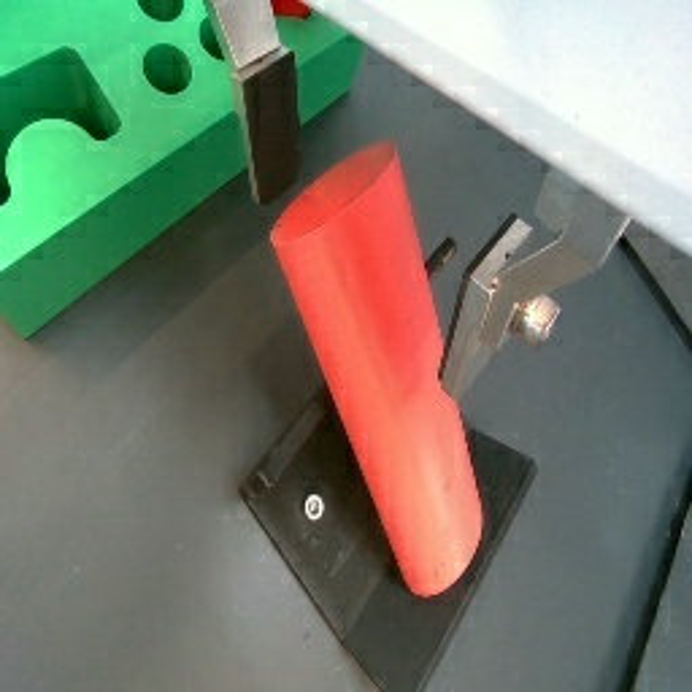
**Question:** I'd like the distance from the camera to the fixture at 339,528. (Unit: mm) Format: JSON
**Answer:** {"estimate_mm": 218}

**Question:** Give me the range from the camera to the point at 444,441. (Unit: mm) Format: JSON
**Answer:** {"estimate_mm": 176}

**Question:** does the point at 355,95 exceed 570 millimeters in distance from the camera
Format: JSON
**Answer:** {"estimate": false}

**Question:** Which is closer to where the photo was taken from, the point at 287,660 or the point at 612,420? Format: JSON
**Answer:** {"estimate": "point at 287,660"}

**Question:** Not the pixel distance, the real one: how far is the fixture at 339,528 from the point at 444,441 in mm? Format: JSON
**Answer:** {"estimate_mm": 73}

